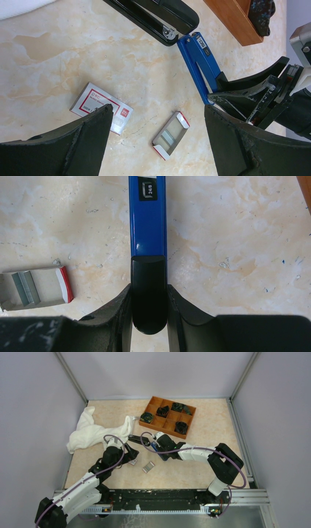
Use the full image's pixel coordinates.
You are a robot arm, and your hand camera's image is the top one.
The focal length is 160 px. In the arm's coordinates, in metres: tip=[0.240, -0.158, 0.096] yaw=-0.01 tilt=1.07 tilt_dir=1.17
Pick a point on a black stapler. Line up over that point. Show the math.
Black stapler: at (157, 16)
Spot straight below the gripper: (126, 106)
Offset right in the picture ≈ 0.029 m
Offset up in the picture ≈ 0.118 m
Picture right, in the arm's axes = (cos(yaw), sin(yaw)) = (cos(-0.01), sin(-0.01)) = (1.000, -0.010)
Picture up, in the arm's axes = (-sin(yaw), cos(yaw)) = (0.010, 1.000)
Move = offset right × picture right + offset up × picture up = 0.029 × (1.000, -0.010) + 0.118 × (0.010, 1.000) = (0.030, 0.118) m
Target = tip + move = (0.240, -0.158) + (0.030, 0.118) = (0.270, -0.040) m
Distance to move = √(0.030² + 0.118²) = 0.122 m
Lined up before moving (within 0.02 m)? 0.122 ≥ 0.02, so no
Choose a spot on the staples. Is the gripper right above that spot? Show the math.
Staples: at (167, 135)
Spot straight below the gripper: (126, 106)
Offset right in the picture ≈ 0.078 m
Offset up in the picture ≈ -0.049 m
Picture right, in the arm's axes = (cos(yaw), sin(yaw)) = (cos(-0.01), sin(-0.01)) = (1.000, -0.010)
Picture up, in the arm's axes = (-sin(yaw), cos(yaw)) = (0.010, 1.000)
Move = offset right × picture right + offset up × picture up = 0.078 × (1.000, -0.010) + (-0.049) × (0.010, 1.000) = (0.078, -0.050) m
Target = tip + move = (0.240, -0.158) + (0.078, -0.050) = (0.318, -0.208) m
Distance to move = √(0.078² + (-0.050)²) = 0.093 m
Lined up (within 0.02 m)? 0.093 ≥ 0.02, so no
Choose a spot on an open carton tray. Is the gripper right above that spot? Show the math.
Open carton tray: at (182, 119)
Spot straight below the gripper: (126, 106)
Offset right in the picture ≈ 0.107 m
Offset up in the picture ≈ -0.025 m
Picture right, in the arm's axes = (cos(yaw), sin(yaw)) = (cos(-0.01), sin(-0.01)) = (1.000, -0.010)
Picture up, in the arm's axes = (-sin(yaw), cos(yaw)) = (0.010, 1.000)
Move = offset right × picture right + offset up × picture up = 0.107 × (1.000, -0.010) + (-0.025) × (0.010, 1.000) = (0.107, -0.026) m
Target = tip + move = (0.240, -0.158) + (0.107, -0.026) = (0.347, -0.184) m
Distance to move = √(0.107² + (-0.026)²) = 0.110 m
Lined up (within 0.02 m)? 0.110 ≥ 0.02, so no
